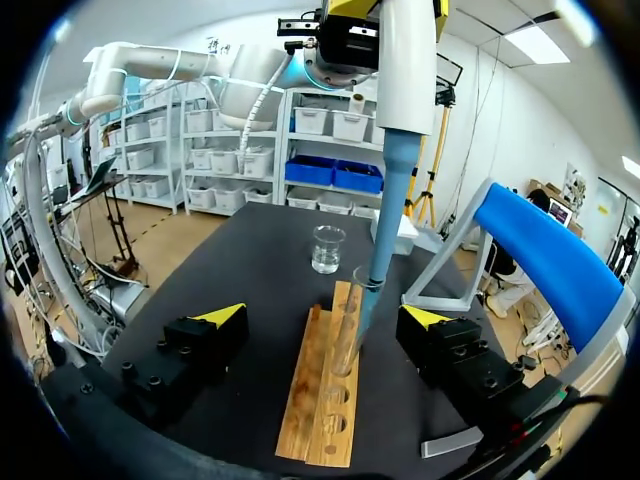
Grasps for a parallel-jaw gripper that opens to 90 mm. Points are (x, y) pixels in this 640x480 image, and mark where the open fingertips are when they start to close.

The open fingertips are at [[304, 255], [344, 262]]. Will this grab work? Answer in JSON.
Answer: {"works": false, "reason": "slips"}

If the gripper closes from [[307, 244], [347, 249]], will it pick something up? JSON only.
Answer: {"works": true}

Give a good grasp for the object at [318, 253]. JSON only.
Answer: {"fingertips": [[307, 243], [348, 249]]}

